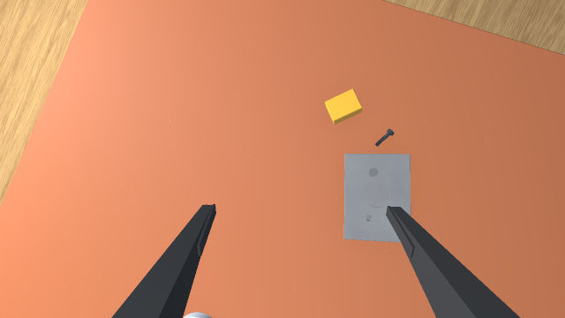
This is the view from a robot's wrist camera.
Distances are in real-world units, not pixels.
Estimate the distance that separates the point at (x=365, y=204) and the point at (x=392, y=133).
approximately 115mm
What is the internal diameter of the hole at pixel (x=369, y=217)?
approximately 10mm
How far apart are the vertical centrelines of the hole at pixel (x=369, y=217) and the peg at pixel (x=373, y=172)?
approximately 68mm
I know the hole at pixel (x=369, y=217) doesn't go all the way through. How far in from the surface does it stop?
approximately 14mm
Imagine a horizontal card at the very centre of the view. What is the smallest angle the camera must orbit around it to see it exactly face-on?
approximately 12°
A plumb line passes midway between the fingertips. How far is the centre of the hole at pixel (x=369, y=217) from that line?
approximately 70mm
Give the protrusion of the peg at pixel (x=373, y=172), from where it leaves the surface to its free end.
approximately 19mm
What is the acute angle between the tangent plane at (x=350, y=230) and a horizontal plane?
approximately 0°
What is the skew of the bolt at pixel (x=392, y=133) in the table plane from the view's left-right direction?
approximately 42°
